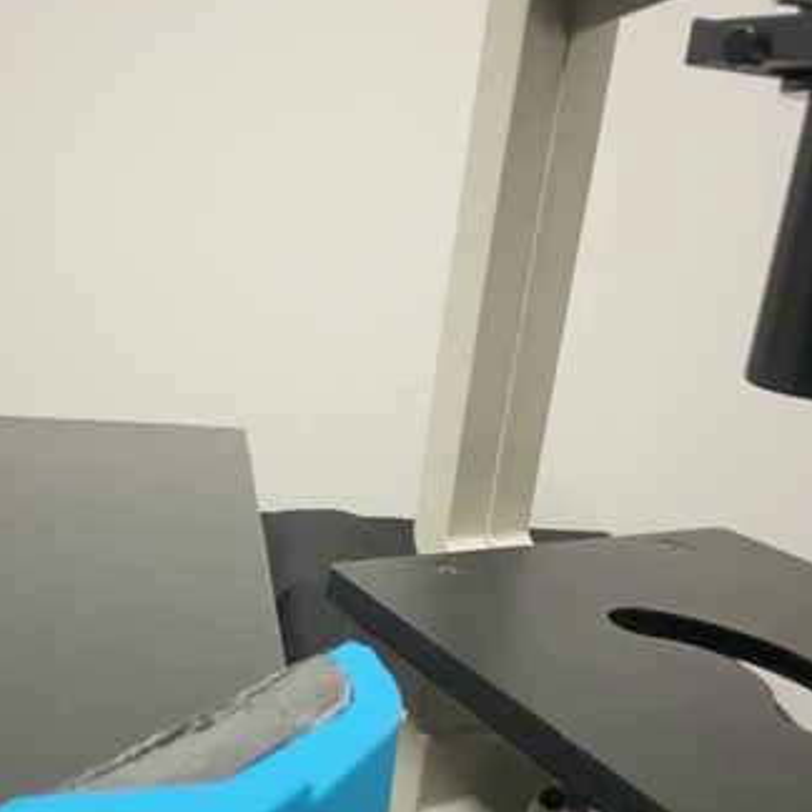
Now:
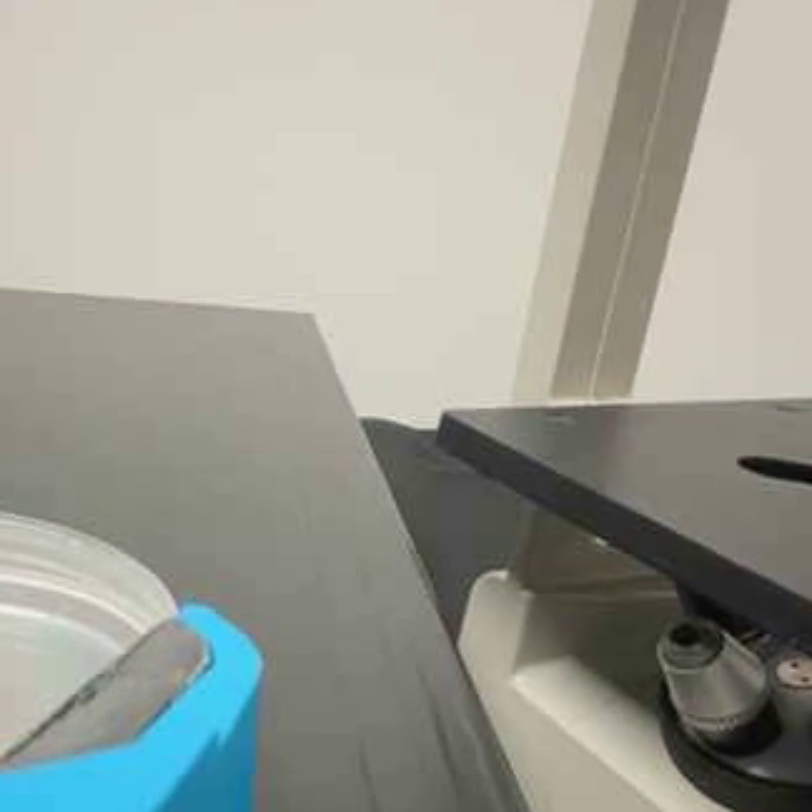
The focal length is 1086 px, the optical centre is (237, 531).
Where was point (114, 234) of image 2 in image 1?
[71, 333]
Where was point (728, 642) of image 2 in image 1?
[590, 809]
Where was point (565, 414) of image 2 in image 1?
[452, 563]
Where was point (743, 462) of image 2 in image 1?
[614, 616]
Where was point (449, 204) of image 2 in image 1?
[397, 299]
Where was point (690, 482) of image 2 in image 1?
[557, 644]
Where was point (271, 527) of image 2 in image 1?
[157, 693]
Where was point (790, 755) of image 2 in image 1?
out of view
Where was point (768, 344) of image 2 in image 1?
[714, 427]
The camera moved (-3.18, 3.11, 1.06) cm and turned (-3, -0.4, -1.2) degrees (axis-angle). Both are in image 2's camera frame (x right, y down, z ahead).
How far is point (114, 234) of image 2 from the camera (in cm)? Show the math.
In image 1: (71, 333)
Lens distortion: small
Corrected for the turn = (71, 333) rotated by (3, 0.4, 1.2) degrees = (82, 270)
Shift in y = 270 - 234 = 36 px
Pixels from centre = 270 - 531 = -261 px
Depth = (focal length * move down - pixels from centre * move ahead) / shift = (1086 * 3.11 - (-261) * 1.06) / 36 = (3377.46 - (-276.66)) / 36 = 3654.12 / 36 = 101.5 cm
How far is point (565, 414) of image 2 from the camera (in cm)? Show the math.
In image 1: (452, 563)
Lens distortion: small
Corrected for the turn = (452, 563) rotated by (3, 0.4, 1.2) degrees = (460, 511)
Shift in x = 460 - 565 = -105 px
Pixels from centre = 460 - 237 = 223 px
Depth = (focal length * move right - pixels from centre * move ahead) / shift = (1086 * (-3.18) - 223 * 1.06) / (-105) = (-3453.48 - 236.38) / (-105) = -3689.86 / (-105) = 35.1 cm
